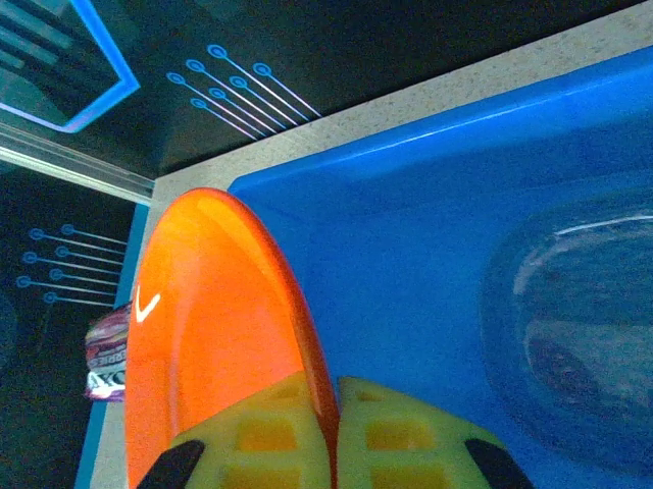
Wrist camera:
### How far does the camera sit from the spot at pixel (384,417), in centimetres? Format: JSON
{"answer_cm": 7.0}

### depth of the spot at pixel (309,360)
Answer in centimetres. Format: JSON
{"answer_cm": 7.7}

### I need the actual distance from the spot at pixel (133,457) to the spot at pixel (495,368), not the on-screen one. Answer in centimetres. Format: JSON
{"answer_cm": 21.1}

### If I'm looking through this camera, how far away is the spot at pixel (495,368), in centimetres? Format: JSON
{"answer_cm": 25.6}

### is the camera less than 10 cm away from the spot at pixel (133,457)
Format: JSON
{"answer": false}

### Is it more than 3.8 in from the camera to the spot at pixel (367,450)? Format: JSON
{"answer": false}

